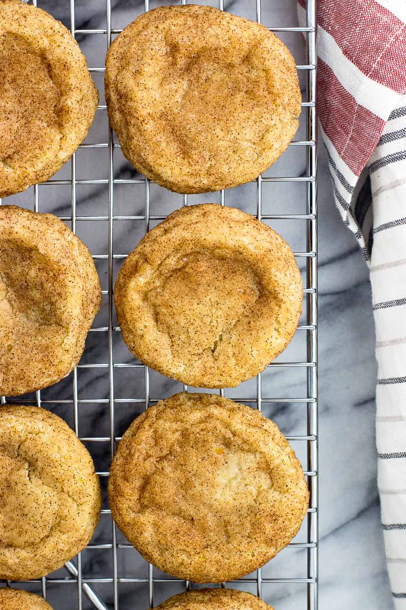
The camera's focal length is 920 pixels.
Question: The round cookie located at [207, 488] width, in cm?
Answer: 8.0

Question: The round cookie located at [207, 488] — depth, in cm?
Answer: 37.3

